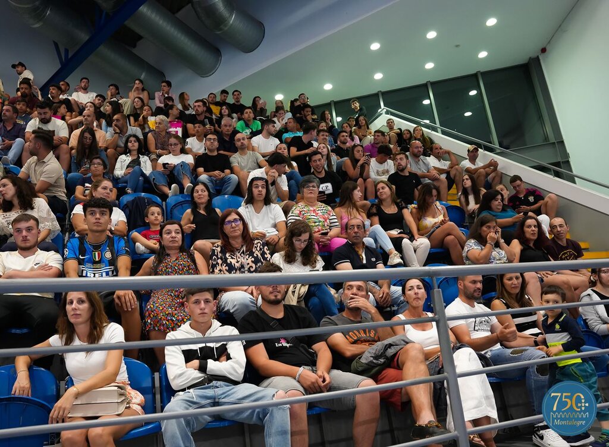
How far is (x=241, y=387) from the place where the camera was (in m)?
2.19

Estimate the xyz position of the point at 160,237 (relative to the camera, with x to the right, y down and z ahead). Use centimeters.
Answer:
(-95, 9, 330)

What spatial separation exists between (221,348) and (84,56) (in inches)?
295

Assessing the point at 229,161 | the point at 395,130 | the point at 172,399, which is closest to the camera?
the point at 172,399

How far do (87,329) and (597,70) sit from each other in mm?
8260

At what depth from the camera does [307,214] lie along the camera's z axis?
14.1ft

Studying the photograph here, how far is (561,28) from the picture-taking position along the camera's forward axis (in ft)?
28.5

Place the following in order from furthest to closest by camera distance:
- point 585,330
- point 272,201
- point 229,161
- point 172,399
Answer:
point 229,161 > point 272,201 > point 585,330 > point 172,399

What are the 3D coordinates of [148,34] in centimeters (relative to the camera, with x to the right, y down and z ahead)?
(-259, -314, 838)

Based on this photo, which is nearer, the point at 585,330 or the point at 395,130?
the point at 585,330

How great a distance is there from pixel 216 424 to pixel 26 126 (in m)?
5.08

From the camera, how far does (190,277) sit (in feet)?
3.60

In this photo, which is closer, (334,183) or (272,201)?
(272,201)

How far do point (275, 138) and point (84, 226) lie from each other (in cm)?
346

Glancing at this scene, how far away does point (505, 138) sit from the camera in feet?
31.8

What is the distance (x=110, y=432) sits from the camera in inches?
74.1

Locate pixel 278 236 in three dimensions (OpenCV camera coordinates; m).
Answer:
(-0.21, 0.11, 4.01)

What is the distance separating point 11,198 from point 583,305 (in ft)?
11.9

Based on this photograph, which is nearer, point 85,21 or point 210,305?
point 210,305

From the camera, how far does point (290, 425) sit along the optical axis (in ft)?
6.58

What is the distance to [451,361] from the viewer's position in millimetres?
1384

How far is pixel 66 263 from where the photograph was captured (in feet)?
9.83

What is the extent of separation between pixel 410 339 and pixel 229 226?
1437 millimetres
